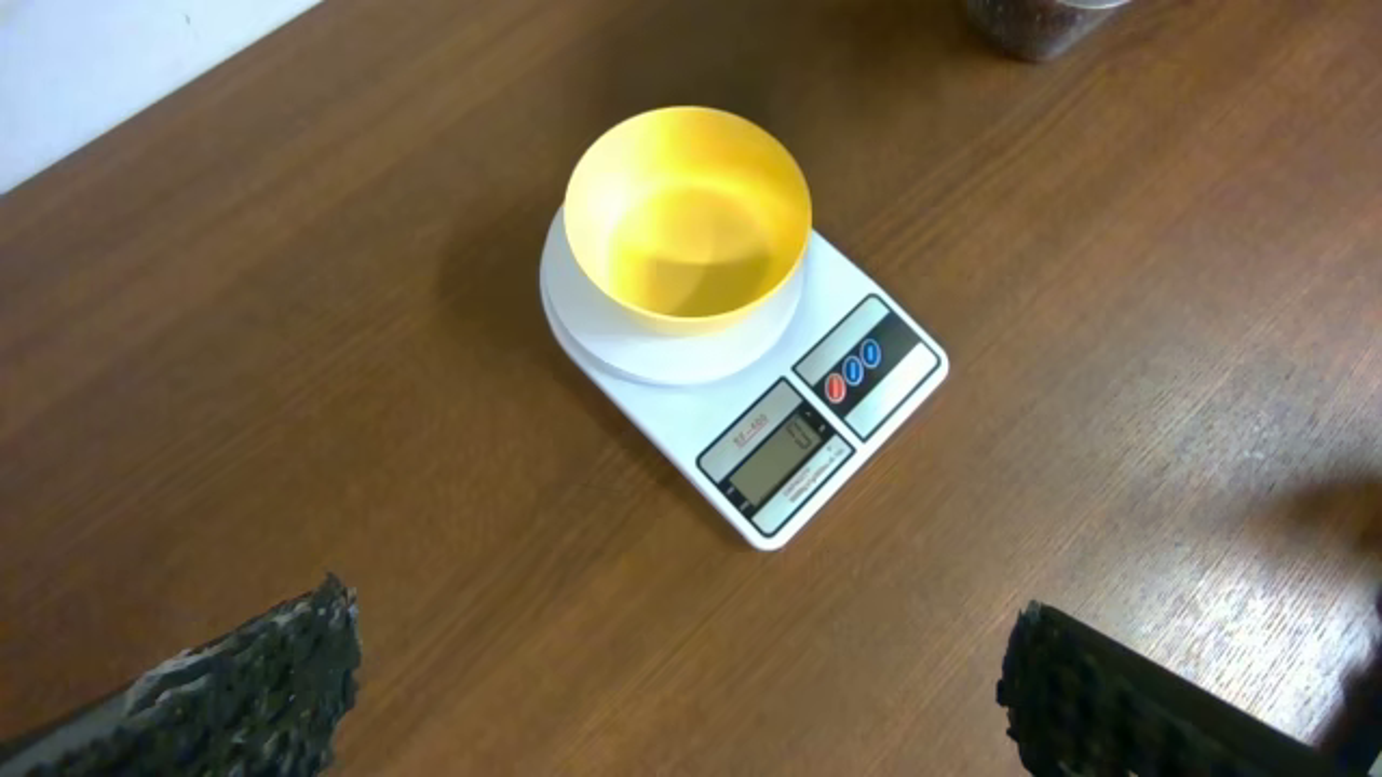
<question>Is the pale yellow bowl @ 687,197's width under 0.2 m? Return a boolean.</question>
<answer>True</answer>
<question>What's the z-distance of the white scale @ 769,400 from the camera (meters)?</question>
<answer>Approximately 0.375 m</answer>
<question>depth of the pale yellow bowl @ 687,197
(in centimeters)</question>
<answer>Approximately 39.1 cm</answer>
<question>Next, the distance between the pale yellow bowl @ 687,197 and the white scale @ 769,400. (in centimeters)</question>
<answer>Approximately 12.2 cm</answer>
